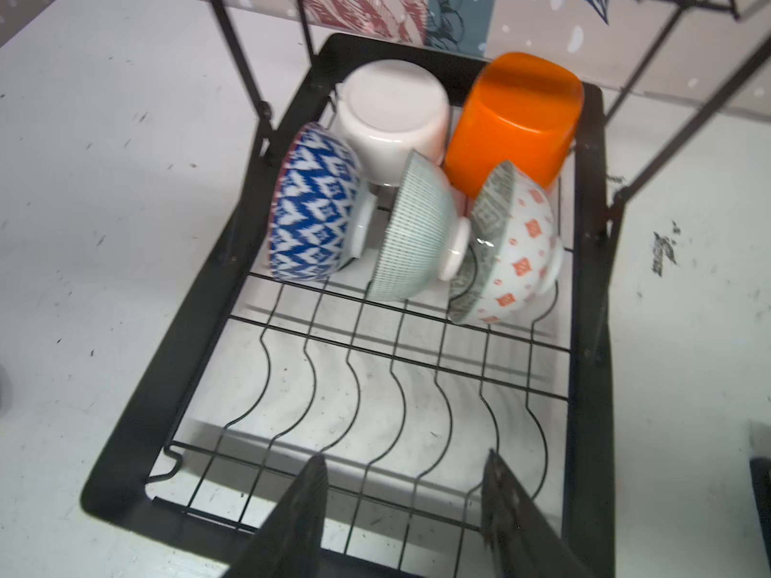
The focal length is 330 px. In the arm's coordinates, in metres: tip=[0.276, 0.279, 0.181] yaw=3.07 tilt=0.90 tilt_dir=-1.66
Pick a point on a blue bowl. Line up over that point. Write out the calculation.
Blue bowl: pixel (318, 185)
Going straight down, the gripper lands at: (396, 455)
Offset right in the image ≈ -0.051 m
Offset up in the image ≈ 0.146 m
Image right, in the arm's axes = (cos(yaw), sin(yaw)) = (cos(3.07), sin(3.07)) = (-0.997, 0.072)
Image up, in the arm's axes = (-sin(yaw), cos(yaw)) = (-0.072, -0.997)
Move = offset right × image right + offset up × image up = -0.051 × (-0.997, 0.072) + 0.146 × (-0.072, -0.997) = (0.040, -0.149) m
Goal = tip + move = (0.276, 0.279) + (0.040, -0.149) = (0.316, 0.130) m
Distance to move = √(0.040² + (-0.149)²) = 0.154 m
Lined up already (within 0.02 m)? 0.154 ≥ 0.02, so no
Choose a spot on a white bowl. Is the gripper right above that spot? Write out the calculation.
White bowl: pixel (392, 107)
Going straight down, the gripper lands at: (396, 455)
Offset right in the image ≈ -0.004 m
Offset up in the image ≈ 0.258 m
Image right, in the arm's axes = (cos(yaw), sin(yaw)) = (cos(3.07), sin(3.07)) = (-0.997, 0.072)
Image up, in the arm's axes = (-sin(yaw), cos(yaw)) = (-0.072, -0.997)
Move = offset right × image right + offset up × image up = -0.004 × (-0.997, 0.072) + 0.258 × (-0.072, -0.997) = (-0.015, -0.258) m
Goal = tip + move = (0.276, 0.279) + (-0.015, -0.258) = (0.261, 0.021) m
Distance to move = √((-0.015)² + (-0.258)²) = 0.258 m
Lined up (within 0.02 m)? 0.258 ≥ 0.02, so no
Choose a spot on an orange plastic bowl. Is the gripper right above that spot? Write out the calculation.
Orange plastic bowl: pixel (524, 103)
Going straight down, the gripper lands at: (396, 455)
Offset right in the image ≈ 0.100 m
Offset up in the image ≈ 0.234 m
Image right, in the arm's axes = (cos(yaw), sin(yaw)) = (cos(3.07), sin(3.07)) = (-0.997, 0.072)
Image up, in the arm's axes = (-sin(yaw), cos(yaw)) = (-0.072, -0.997)
Move = offset right × image right + offset up × image up = 0.100 × (-0.997, 0.072) + 0.234 × (-0.072, -0.997) = (-0.117, -0.226) m
Goal = tip + move = (0.276, 0.279) + (-0.117, -0.226) = (0.159, 0.053) m
Distance to move = √((-0.117)² + (-0.226)²) = 0.254 m
Lined up (within 0.02 m)? 0.254 ≥ 0.02, so no
